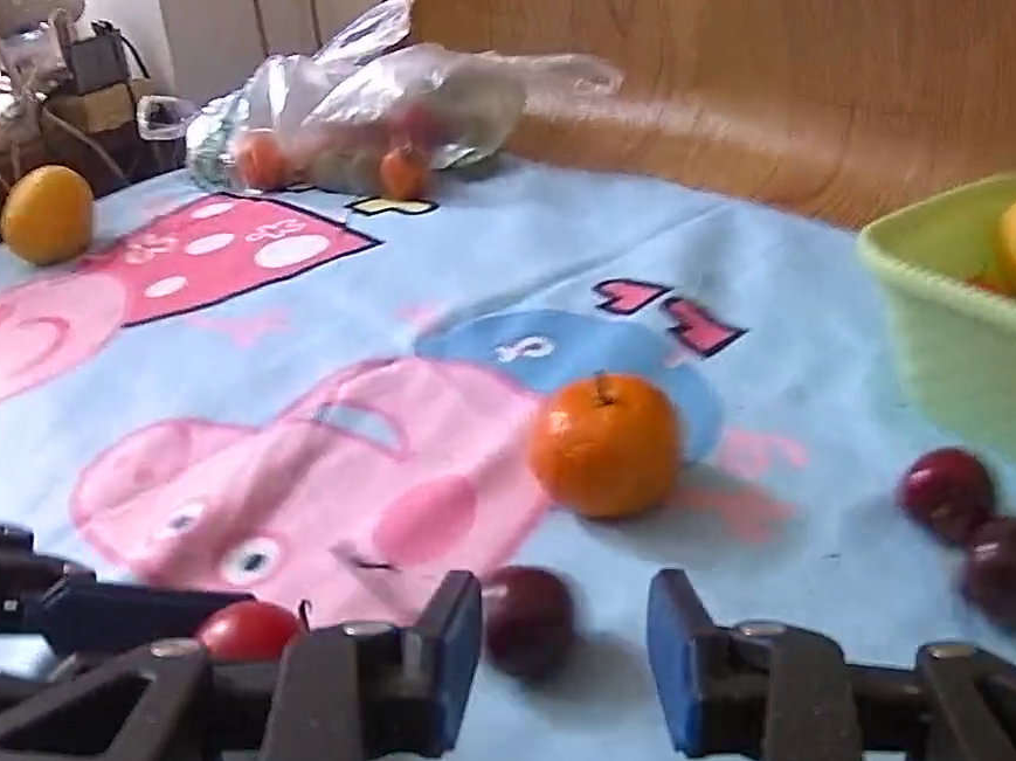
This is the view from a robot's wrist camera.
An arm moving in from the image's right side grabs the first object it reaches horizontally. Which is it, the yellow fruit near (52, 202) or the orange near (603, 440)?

the orange

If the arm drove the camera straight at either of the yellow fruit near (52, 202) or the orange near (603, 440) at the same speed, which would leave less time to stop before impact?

the orange

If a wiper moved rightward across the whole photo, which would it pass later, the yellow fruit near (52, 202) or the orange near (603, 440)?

the orange

